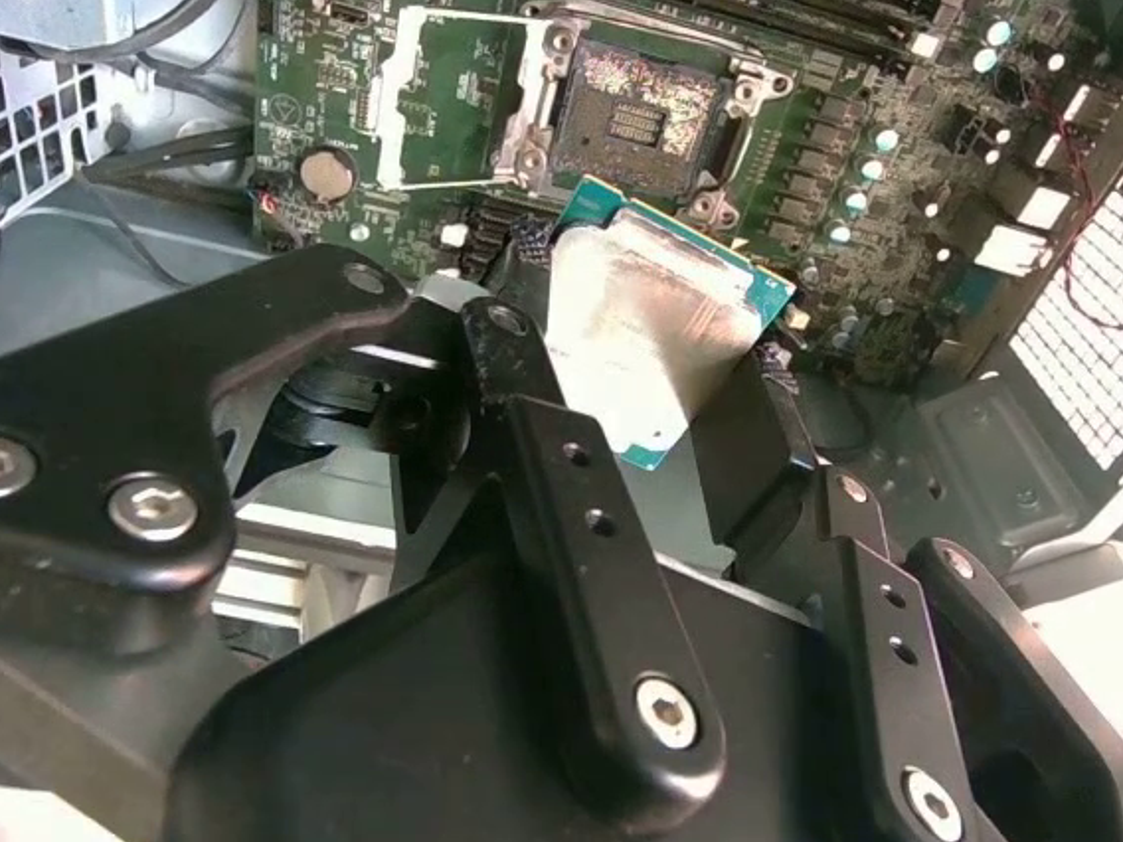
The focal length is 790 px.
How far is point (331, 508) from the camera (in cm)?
22.1
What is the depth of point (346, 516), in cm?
21.9
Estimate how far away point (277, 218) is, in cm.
30.7
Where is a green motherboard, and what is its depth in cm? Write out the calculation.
Pixel: (797, 78)
Edges: (258, 143), (1015, 143)
Apparent span = 1015 - 258 = 757 px
True span: about 29.2 cm
Distance from the camera = focal length * true span / apparent span = 790 * 29.2 / 757 = 30.5 cm
